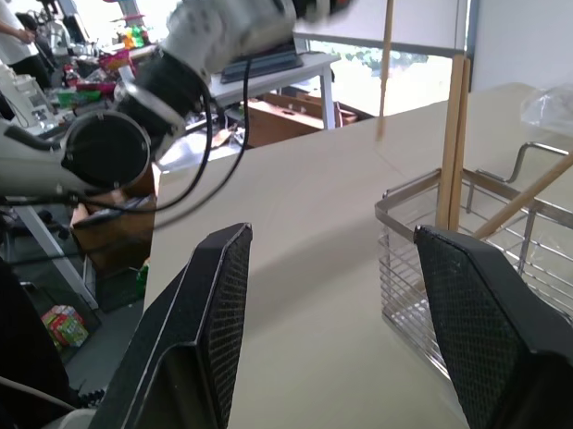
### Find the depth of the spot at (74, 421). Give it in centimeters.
45.5 centimeters

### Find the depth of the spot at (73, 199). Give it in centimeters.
31.6 centimeters

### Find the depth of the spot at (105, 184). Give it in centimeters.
30.3 centimeters

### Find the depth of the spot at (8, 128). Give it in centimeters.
30.3 centimeters

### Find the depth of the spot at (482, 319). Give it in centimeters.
6.7 centimeters

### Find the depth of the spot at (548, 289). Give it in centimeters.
33.1 centimeters

